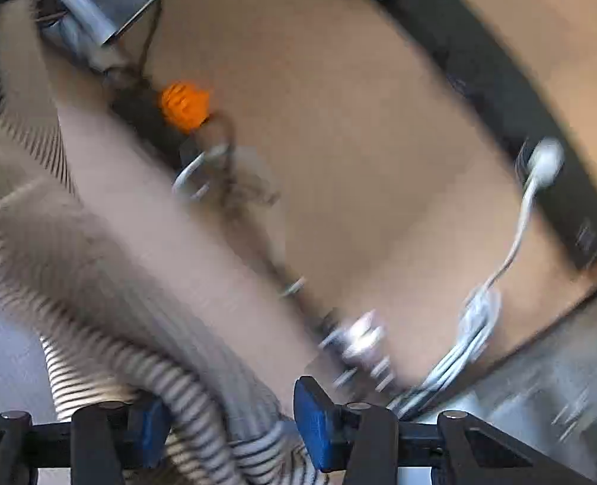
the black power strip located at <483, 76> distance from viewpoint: 422 mm
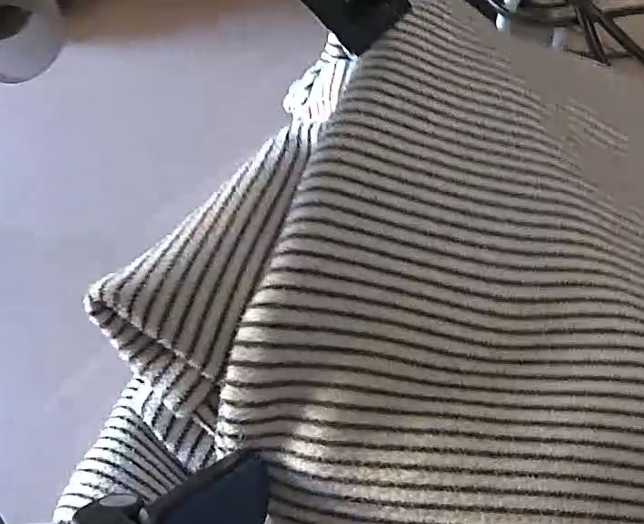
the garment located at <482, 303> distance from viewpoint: 139 mm
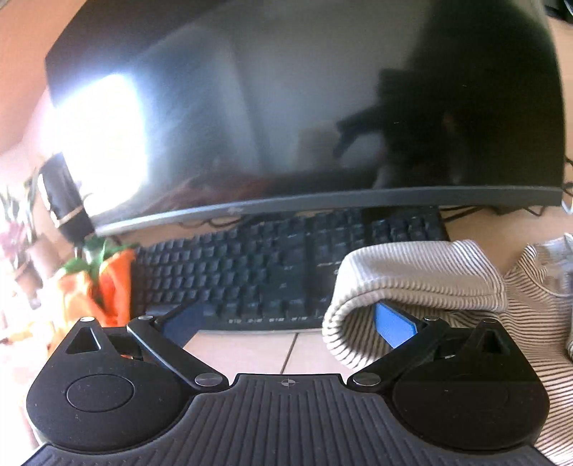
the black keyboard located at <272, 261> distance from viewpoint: 295 mm
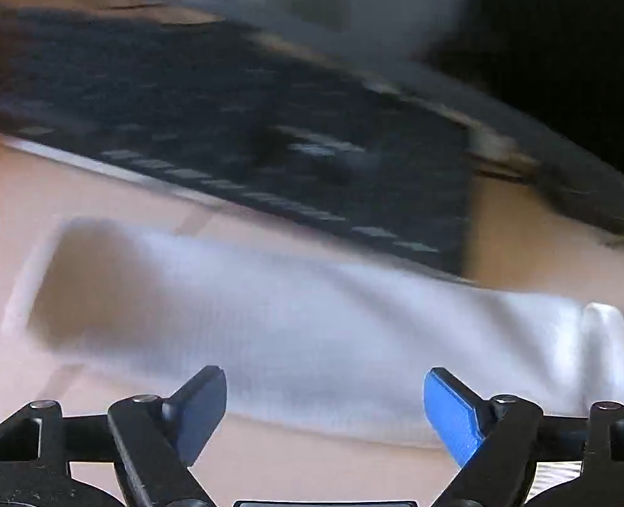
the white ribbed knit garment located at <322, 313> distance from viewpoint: 247 mm
